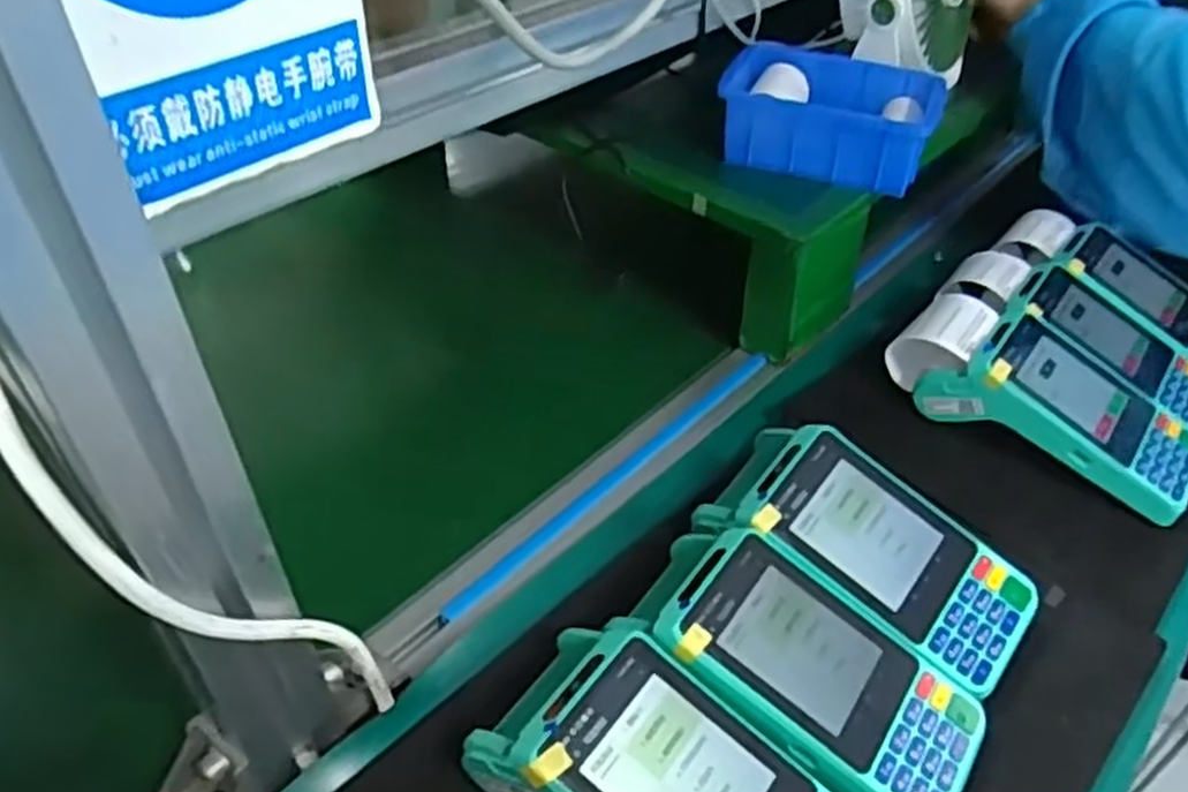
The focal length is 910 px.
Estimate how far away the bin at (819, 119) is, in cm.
64.4
